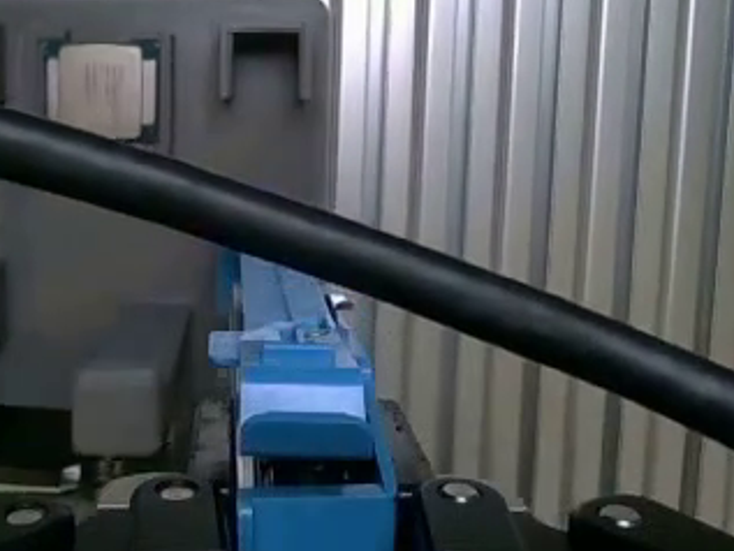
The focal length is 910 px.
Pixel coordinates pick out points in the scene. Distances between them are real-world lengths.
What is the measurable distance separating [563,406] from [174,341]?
0.204 metres

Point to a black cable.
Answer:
(184, 209)

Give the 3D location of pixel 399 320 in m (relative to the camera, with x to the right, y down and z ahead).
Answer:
(0.014, 0.021, 0.448)

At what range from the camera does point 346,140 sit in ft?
1.405

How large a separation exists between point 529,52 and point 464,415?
176 mm

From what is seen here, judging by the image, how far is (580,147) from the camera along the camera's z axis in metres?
0.442

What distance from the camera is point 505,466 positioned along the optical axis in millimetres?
468

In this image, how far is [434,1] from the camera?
422mm

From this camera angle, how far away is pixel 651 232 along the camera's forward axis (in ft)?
1.489

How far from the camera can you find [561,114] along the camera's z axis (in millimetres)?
438

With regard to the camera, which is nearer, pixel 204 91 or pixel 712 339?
pixel 204 91

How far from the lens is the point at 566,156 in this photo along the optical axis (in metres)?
0.442

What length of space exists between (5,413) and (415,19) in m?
0.259

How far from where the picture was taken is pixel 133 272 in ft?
1.375

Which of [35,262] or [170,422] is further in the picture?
[35,262]

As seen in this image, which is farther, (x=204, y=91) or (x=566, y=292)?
(x=566, y=292)

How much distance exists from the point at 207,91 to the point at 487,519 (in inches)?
12.99

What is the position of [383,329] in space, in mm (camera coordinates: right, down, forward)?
(7, 25, 448)
